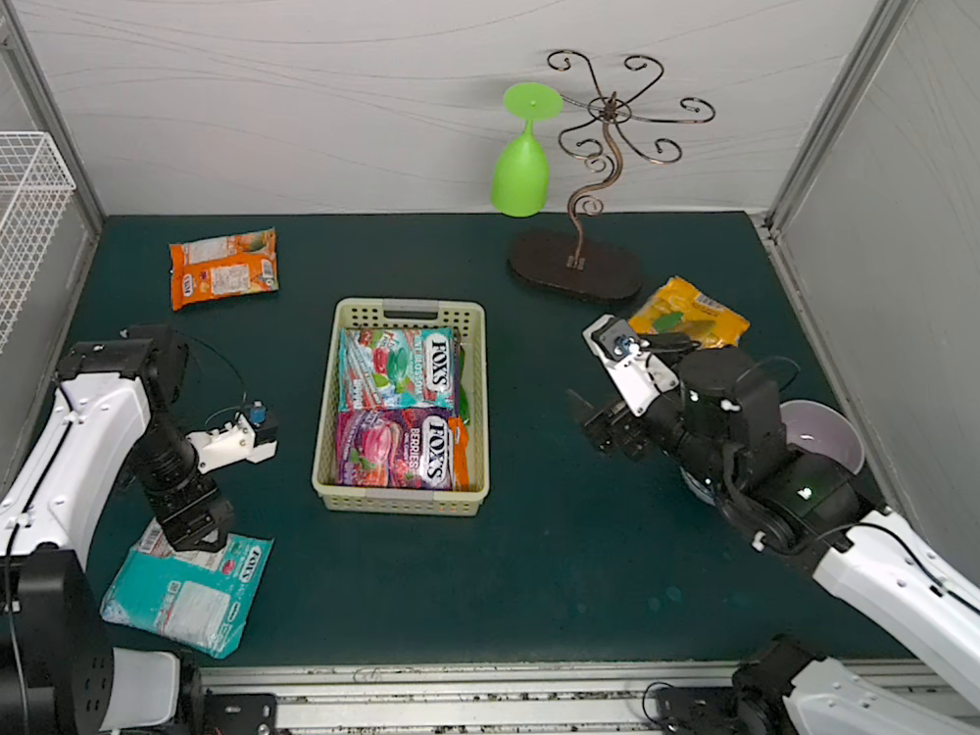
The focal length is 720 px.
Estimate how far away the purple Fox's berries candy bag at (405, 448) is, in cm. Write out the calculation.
Edges: (405, 407), (405, 490)
Physical size ≈ 10.8 cm
Size in the image = 490 - 407 = 83 px
Distance = focal length × physical size / size in the image = 720 × 10.8 / 83 = 93.7 cm
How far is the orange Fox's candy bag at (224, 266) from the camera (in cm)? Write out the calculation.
Edges: (170, 277), (279, 256)
Physical size ≈ 17.4 cm
Size in the image = √((279 - 170)² + (277 - 256)²) = 111 px
Distance = focal length × physical size / size in the image = 720 × 17.4 / 111 = 112.9 cm
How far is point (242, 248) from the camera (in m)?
1.174
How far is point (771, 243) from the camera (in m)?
1.256
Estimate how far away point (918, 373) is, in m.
0.861
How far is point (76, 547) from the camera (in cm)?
45.6
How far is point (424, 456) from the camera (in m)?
0.902
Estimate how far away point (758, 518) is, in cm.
54.0
